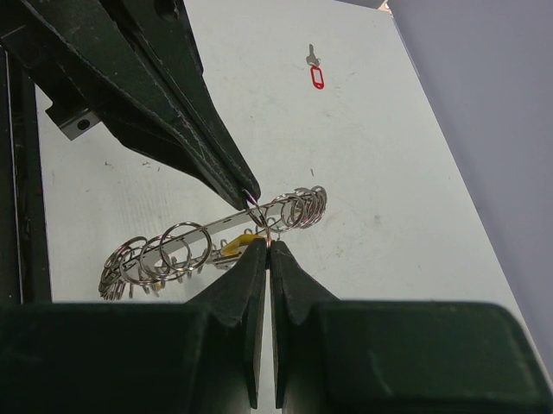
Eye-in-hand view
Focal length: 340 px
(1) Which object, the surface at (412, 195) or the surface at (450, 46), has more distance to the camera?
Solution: the surface at (450, 46)
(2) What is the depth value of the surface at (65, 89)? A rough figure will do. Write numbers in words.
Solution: one hundred fifty-nine millimetres
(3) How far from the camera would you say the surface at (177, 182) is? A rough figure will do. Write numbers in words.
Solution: four hundred twenty-four millimetres
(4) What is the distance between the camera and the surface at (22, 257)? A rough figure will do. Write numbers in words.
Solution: three hundred thirty-two millimetres
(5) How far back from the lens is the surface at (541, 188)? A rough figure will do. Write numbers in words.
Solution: five hundred seventy-two millimetres
